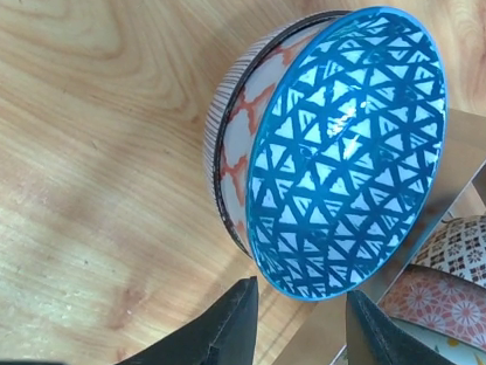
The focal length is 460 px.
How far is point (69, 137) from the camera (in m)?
0.185
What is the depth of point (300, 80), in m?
0.199
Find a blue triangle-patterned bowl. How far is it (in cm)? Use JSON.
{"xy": [346, 153], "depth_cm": 23.3}
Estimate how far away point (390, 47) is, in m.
0.185
